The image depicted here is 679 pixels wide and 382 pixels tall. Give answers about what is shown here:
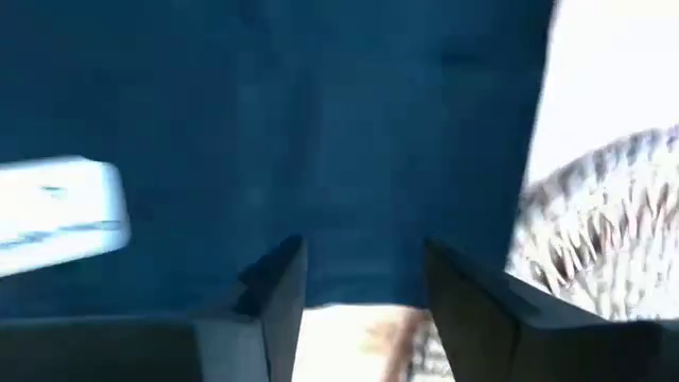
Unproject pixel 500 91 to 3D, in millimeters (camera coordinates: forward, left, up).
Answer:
(175, -83, 52)

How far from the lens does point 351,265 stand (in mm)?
178

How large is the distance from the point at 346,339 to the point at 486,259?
91mm

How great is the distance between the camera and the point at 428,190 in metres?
0.178

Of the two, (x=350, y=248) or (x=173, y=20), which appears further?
(x=350, y=248)

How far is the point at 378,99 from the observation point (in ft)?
0.525

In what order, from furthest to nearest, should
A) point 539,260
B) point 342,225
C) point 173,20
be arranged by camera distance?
point 539,260 → point 342,225 → point 173,20

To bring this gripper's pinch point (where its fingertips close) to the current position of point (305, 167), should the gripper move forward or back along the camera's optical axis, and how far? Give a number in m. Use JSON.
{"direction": "forward", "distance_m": 0.051}

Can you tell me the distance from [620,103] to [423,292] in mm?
158

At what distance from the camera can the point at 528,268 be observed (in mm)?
204

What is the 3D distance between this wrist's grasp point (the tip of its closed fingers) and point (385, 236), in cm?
7.1

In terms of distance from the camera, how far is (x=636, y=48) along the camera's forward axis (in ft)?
0.628

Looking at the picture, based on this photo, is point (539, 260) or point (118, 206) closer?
point (118, 206)

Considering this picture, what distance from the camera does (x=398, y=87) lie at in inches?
6.34

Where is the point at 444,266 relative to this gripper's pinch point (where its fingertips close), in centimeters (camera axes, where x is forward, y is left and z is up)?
(-2.2, -1.6, 0.0)

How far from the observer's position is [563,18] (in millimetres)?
175

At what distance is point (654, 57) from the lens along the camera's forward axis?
0.196m

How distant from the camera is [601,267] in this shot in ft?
0.712

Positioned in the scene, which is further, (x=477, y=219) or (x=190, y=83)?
(x=477, y=219)

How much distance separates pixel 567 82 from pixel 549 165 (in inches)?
1.79

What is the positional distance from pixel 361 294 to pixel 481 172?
92mm

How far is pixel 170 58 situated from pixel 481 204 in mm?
165

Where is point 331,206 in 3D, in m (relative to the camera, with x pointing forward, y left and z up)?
(0.167, 0.004, -0.006)

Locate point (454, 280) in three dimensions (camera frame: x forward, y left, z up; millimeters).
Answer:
(81, -27, -21)

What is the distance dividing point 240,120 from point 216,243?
0.189 ft

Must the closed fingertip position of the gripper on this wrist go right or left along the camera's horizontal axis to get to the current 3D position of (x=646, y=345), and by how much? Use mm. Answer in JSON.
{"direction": "right", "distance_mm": 23}

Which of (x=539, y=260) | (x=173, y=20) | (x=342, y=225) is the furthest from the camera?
(x=539, y=260)
